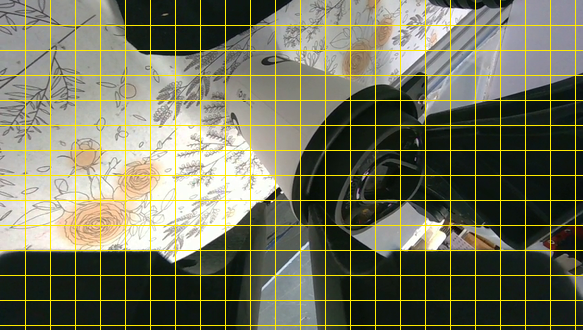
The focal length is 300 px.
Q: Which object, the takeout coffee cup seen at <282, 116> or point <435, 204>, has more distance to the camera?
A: Point <435, 204> sits farther back.
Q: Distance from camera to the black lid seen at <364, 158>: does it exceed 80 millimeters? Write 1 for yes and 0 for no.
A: 1
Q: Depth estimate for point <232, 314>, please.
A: It's about 66 millimeters away.
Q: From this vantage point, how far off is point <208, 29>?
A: The depth is 164 millimeters.
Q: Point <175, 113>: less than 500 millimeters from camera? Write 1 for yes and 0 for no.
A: 1
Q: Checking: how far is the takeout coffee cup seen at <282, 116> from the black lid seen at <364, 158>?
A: That's roughly 51 millimeters.
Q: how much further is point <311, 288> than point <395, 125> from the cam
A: 365 millimeters more distance.
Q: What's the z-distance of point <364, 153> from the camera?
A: Point <364, 153> sits about 129 millimeters away.
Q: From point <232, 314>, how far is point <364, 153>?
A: About 87 millimeters.
